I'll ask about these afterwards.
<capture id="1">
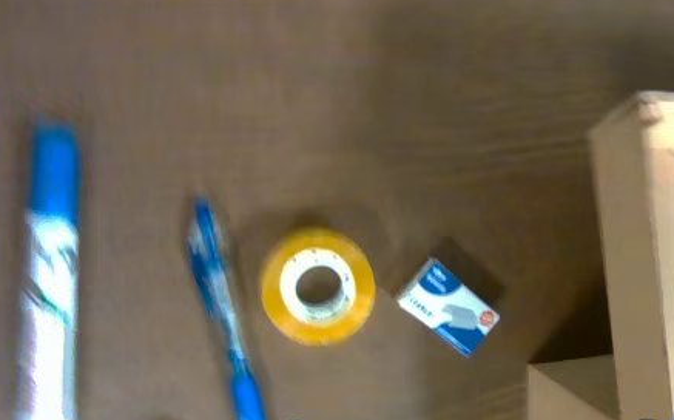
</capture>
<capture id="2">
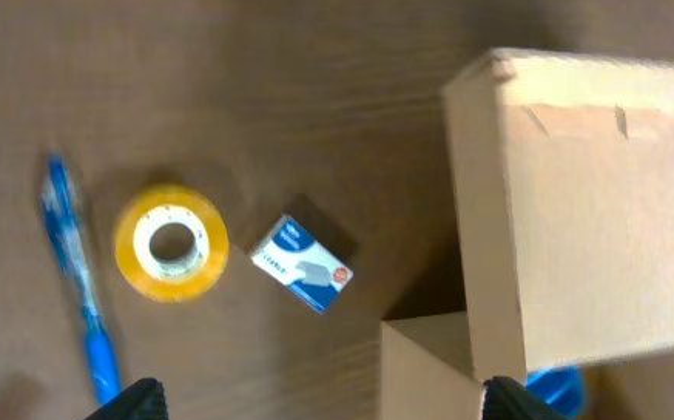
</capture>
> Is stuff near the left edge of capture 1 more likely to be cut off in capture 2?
yes
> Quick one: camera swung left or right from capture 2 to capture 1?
left
